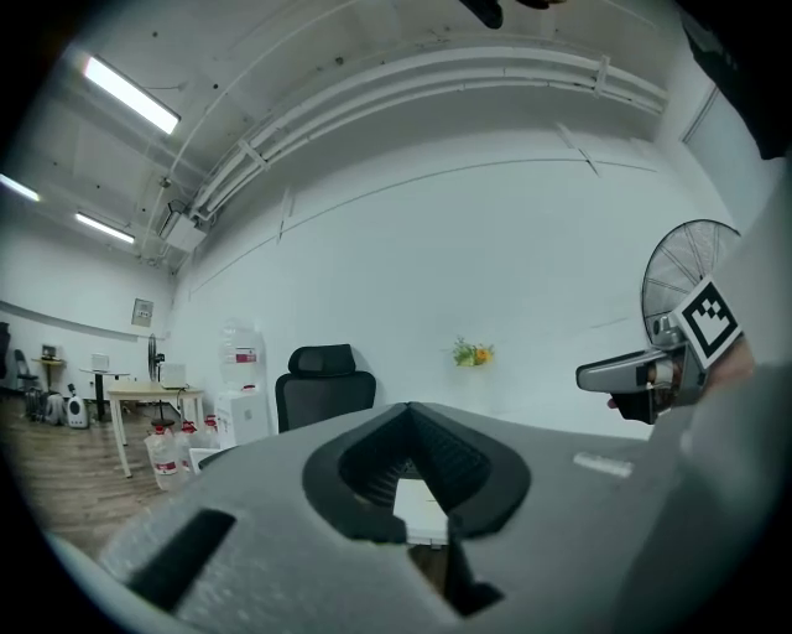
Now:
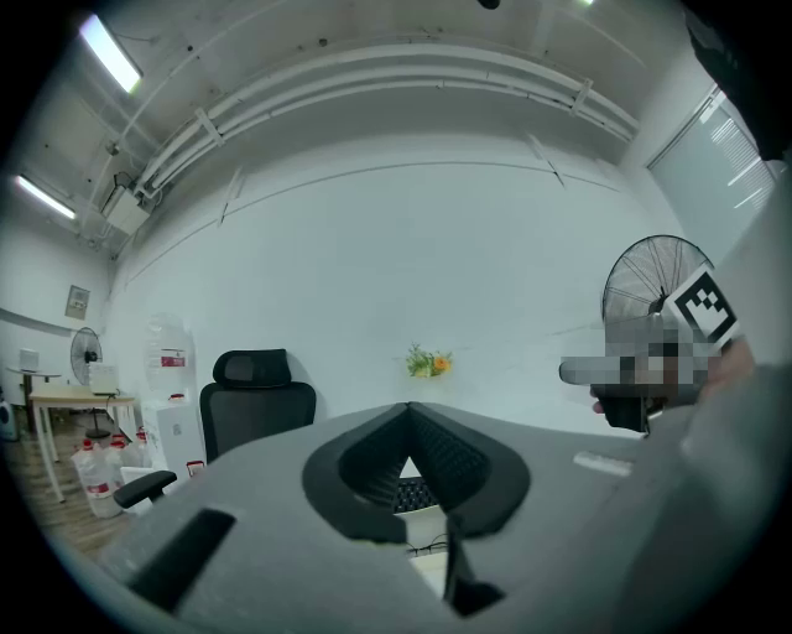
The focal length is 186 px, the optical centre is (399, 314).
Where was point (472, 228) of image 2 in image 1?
[509, 228]
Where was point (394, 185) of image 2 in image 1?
[433, 193]
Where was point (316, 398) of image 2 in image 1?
[376, 385]
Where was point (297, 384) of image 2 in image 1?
[360, 373]
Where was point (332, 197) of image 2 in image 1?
[378, 210]
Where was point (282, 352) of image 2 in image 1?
[347, 346]
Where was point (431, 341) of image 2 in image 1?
[475, 334]
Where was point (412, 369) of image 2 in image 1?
[458, 359]
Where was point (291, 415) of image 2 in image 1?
[354, 399]
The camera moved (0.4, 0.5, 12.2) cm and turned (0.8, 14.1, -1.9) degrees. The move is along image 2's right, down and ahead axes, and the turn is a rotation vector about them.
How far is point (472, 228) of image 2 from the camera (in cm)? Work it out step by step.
In image 1: (509, 228)
Lens distortion: too large to triangulate
Depth by eye: about 82.8 cm
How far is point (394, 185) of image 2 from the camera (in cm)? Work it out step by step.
In image 1: (433, 193)
Lens distortion: too large to triangulate
Depth by eye: about 91.0 cm
